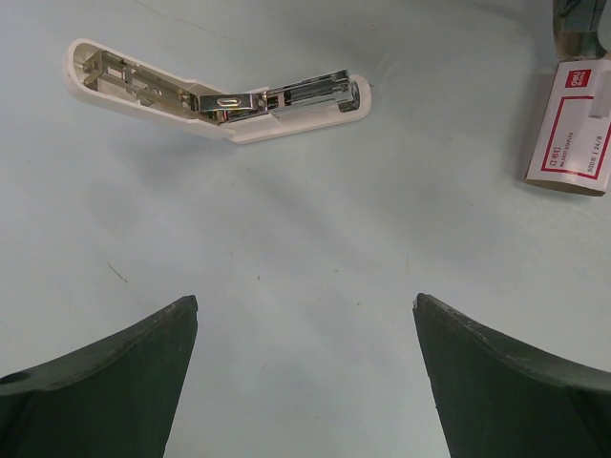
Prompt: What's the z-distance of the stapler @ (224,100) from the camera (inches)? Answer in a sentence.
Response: From the viewpoint of this photo, the stapler @ (224,100) is 9.2 inches away.

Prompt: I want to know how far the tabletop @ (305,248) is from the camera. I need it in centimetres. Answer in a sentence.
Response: The camera sees the tabletop @ (305,248) at a depth of 25.4 centimetres.

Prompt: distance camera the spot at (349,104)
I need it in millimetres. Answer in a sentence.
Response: The z-distance from the camera to the spot at (349,104) is 240 millimetres.

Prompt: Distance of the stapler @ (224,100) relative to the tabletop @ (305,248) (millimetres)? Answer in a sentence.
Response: Going straight from the tabletop @ (305,248) to the stapler @ (224,100) covers 109 millimetres.

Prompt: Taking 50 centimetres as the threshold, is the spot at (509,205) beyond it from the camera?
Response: No.

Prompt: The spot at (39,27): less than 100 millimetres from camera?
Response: No.

